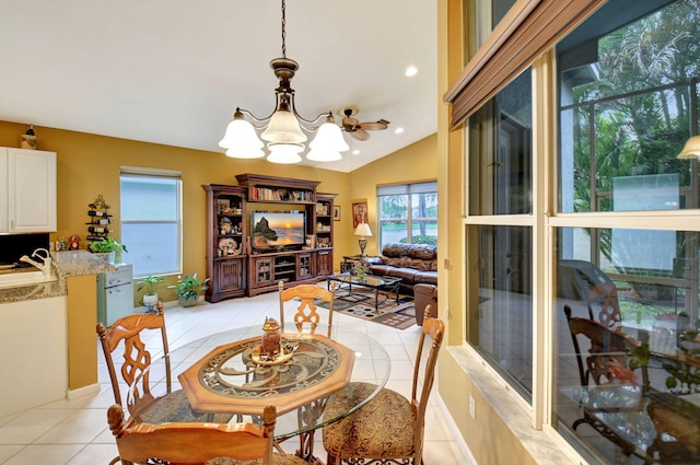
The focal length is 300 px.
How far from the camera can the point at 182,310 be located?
16.2 feet

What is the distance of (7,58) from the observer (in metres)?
2.69

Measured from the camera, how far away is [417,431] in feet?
4.50

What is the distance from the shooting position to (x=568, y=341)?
1.27 meters

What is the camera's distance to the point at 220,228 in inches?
220

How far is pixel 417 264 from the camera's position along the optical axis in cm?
608

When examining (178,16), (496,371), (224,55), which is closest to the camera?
(496,371)

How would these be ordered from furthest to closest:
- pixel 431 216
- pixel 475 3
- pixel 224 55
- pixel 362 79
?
pixel 431 216 > pixel 362 79 > pixel 224 55 > pixel 475 3

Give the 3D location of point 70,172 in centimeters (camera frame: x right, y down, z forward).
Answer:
(-382, -82, 413)

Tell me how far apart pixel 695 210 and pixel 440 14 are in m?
2.16

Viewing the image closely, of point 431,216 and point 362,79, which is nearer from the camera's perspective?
point 362,79

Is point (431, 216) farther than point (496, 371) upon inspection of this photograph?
Yes

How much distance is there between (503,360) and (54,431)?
303cm

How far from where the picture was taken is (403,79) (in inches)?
160

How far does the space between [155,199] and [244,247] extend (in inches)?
65.1

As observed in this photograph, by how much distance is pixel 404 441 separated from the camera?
1390mm

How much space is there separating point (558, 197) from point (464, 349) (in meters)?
1.28

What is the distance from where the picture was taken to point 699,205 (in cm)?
79

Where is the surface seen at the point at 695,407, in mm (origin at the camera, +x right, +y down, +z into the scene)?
(964, 489, 843)

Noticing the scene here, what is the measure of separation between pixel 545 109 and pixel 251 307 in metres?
4.85

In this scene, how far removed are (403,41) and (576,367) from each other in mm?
3322

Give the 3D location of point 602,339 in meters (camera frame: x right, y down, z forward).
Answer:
(0.94, 0.40, 1.13)

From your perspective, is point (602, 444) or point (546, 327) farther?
point (546, 327)
